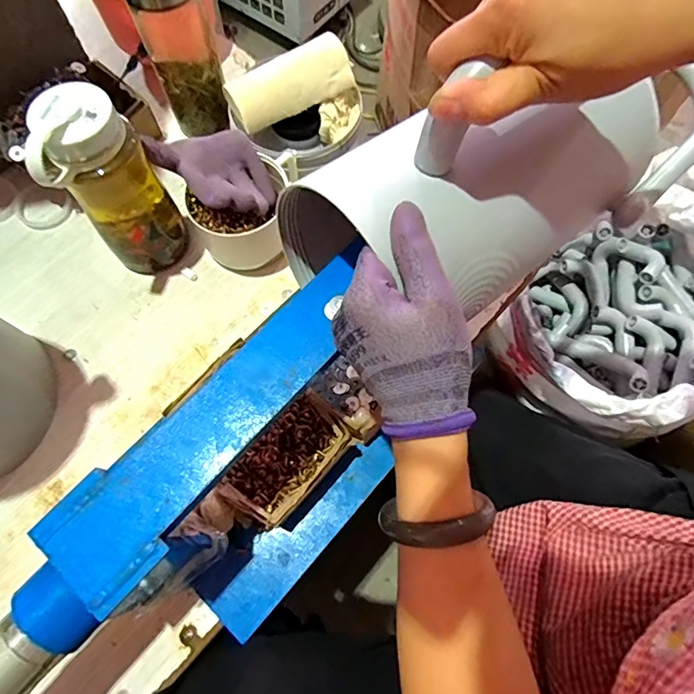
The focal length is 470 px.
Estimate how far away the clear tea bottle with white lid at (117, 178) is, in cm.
45.4
